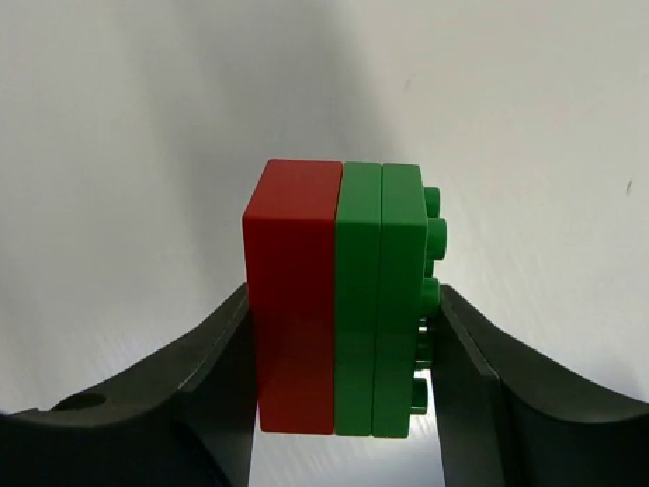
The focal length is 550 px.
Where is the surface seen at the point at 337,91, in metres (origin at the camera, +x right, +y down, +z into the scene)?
(0.006, -0.070, 0.251)

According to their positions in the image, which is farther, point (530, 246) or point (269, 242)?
point (530, 246)

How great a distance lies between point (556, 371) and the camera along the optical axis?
0.09 metres

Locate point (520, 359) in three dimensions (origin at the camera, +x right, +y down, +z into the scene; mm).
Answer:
(33, 19, 91)

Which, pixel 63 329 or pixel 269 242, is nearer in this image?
pixel 269 242

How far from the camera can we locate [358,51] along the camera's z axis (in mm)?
248

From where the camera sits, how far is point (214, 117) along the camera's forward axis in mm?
253

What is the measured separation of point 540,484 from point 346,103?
0.692 feet

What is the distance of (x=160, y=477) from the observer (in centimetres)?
6.8

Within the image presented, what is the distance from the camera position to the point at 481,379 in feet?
0.28

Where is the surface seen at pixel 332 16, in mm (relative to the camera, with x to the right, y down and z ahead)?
(4, -103, 246)

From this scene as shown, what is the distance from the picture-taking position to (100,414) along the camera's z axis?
69 millimetres

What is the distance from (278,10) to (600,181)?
6.73 inches

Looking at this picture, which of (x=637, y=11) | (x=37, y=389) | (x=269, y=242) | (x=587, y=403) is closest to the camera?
(x=587, y=403)

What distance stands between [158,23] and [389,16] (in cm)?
10.5

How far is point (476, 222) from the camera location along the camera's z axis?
0.26 meters

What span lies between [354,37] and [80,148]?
135 mm

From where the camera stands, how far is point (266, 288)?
12.2 cm

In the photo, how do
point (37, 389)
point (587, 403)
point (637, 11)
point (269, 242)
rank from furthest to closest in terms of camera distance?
point (37, 389)
point (637, 11)
point (269, 242)
point (587, 403)

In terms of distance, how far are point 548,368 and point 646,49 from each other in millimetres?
226

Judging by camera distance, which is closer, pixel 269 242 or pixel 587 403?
pixel 587 403

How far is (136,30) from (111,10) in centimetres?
1.4

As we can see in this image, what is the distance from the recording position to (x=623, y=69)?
0.814 feet
